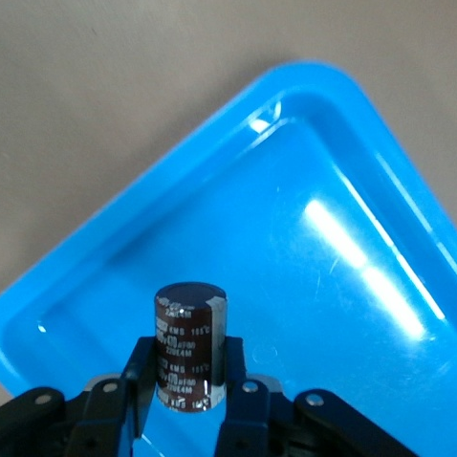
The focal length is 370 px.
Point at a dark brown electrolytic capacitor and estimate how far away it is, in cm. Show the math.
Pixel: (187, 342)
Endpoints: (190, 282), (190, 412)
Size in the image = 412 − 282 = 130 px
True size ≈ 5.3 cm
Depth = focal length × true size / size in the image = 370 × 5.3 / 130 = 15.1 cm
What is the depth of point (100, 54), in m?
0.208
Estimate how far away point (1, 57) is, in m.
0.211
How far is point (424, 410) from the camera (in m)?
0.250
